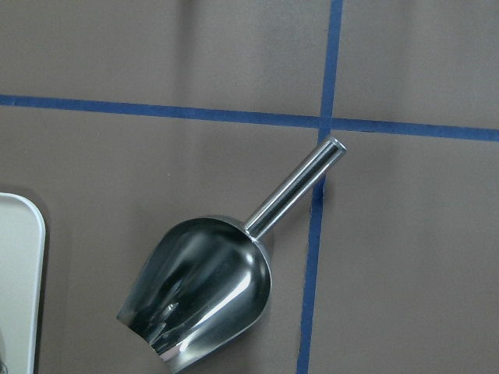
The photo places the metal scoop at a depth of 11.4 inches.
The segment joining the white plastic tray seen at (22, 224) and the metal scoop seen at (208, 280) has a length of 7.3 inches.
